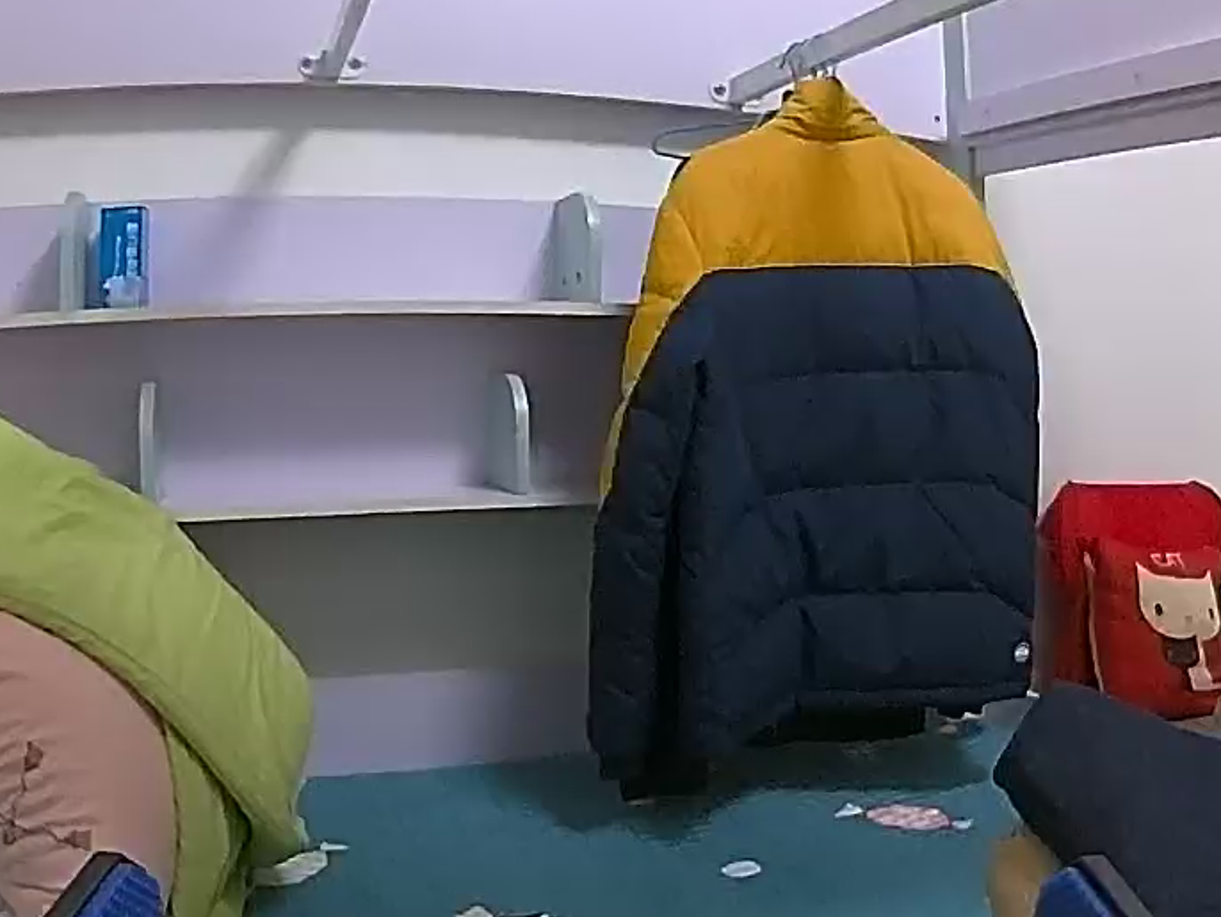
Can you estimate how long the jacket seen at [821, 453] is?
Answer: 0.8 m
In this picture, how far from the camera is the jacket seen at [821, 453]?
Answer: 1.2 m
